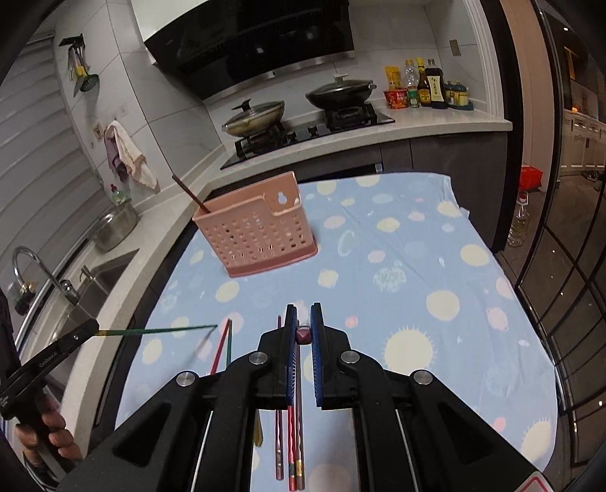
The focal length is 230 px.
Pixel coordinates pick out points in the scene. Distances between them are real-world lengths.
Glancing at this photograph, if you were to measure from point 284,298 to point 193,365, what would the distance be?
190mm

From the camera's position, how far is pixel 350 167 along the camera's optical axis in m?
0.818

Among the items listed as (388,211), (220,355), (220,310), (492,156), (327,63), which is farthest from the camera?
(327,63)

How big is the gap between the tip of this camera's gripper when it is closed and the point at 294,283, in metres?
0.265

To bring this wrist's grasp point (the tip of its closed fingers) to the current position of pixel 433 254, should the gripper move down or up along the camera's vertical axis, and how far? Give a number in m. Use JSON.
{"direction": "up", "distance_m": 0.037}

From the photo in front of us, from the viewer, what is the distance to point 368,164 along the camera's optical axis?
2.642ft

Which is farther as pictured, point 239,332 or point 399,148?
point 399,148

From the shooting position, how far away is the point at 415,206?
44.9 centimetres

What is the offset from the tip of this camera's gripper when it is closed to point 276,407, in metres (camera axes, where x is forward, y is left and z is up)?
(-0.066, 0.010, -0.012)

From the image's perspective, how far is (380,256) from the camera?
377 millimetres

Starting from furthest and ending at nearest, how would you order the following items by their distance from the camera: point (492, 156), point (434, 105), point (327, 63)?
1. point (327, 63)
2. point (434, 105)
3. point (492, 156)

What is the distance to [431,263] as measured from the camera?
0.332 meters

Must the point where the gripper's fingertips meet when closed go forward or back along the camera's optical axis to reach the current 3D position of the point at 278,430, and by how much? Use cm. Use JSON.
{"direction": "forward", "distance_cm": 8.7}

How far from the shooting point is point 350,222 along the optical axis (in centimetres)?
47.1

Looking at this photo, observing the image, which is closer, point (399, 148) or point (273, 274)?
point (273, 274)

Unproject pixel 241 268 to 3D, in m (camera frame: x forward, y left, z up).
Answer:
(0.440, 0.122, -0.028)

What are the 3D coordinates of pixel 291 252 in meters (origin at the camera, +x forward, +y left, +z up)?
(0.424, 0.023, 0.003)

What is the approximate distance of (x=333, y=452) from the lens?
0.184 meters

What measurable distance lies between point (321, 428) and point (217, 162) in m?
1.190

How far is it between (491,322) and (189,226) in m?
0.814

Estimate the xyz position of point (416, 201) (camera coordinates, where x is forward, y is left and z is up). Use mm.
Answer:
(461, -243, 115)

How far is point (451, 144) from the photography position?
0.706 m

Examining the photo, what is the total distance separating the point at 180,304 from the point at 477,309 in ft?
1.746

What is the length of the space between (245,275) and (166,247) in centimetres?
32.5

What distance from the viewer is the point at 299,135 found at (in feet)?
3.011

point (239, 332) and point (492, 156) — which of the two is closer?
point (239, 332)

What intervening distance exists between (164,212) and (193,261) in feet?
1.288
